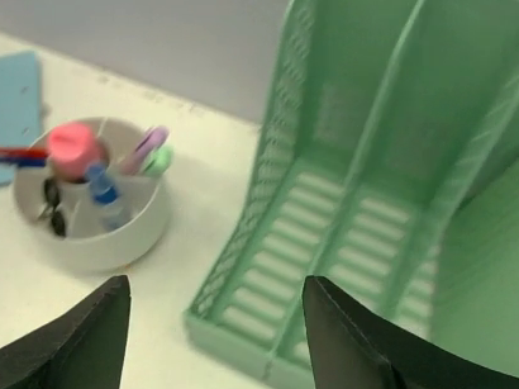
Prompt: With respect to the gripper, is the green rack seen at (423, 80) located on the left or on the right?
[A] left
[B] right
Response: [B] right

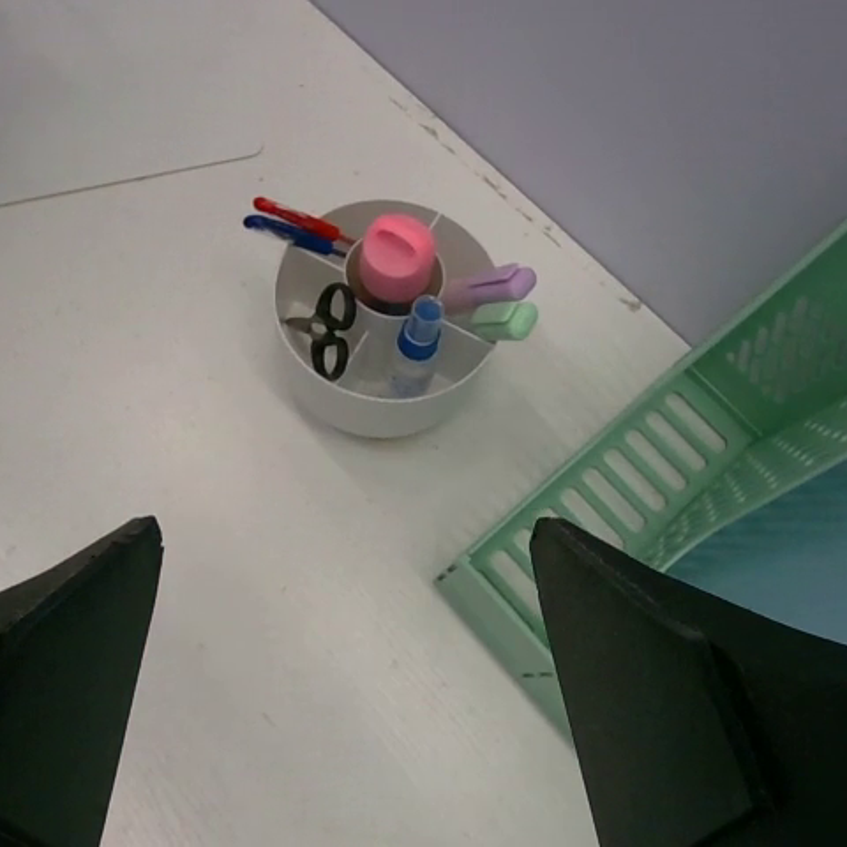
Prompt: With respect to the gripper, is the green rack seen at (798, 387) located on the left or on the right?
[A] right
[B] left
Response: [A] right

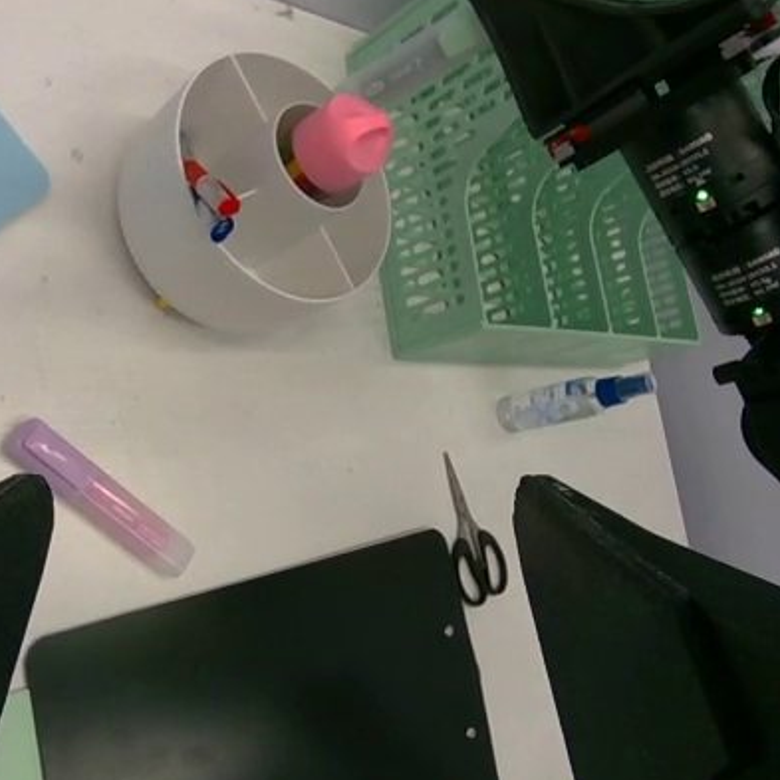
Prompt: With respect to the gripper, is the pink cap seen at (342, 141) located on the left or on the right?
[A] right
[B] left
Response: [A] right

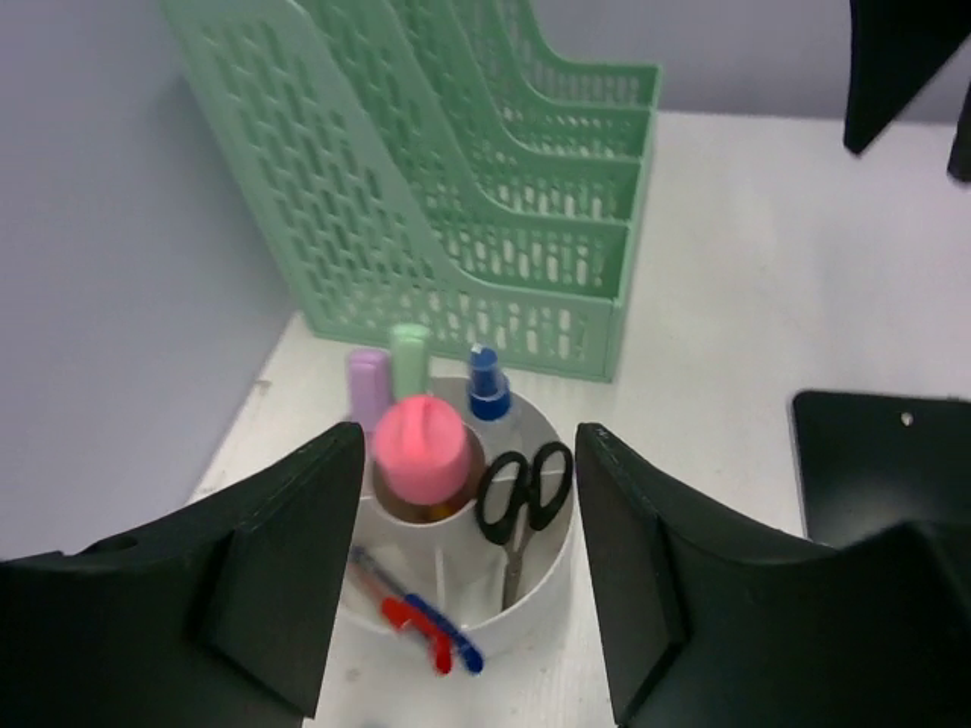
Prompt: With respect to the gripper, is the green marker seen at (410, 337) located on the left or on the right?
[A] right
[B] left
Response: [B] left

